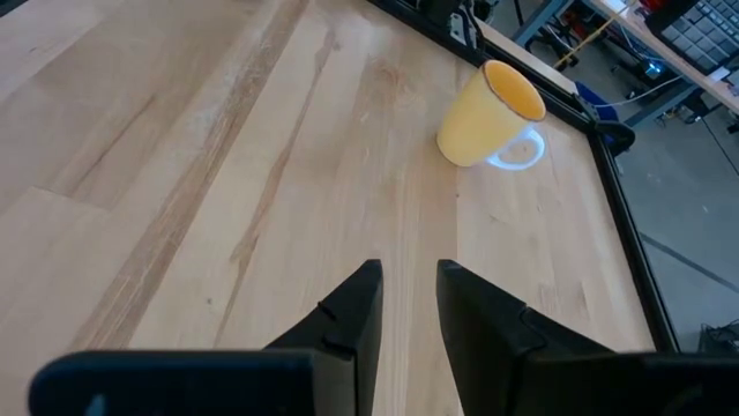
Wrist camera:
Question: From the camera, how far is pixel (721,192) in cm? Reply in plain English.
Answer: The depth is 385.6 cm.

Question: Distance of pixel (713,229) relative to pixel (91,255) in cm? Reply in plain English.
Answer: Roughly 433.4 cm in a straight line.

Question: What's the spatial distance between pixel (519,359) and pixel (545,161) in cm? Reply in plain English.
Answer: I'd say 57.1 cm.

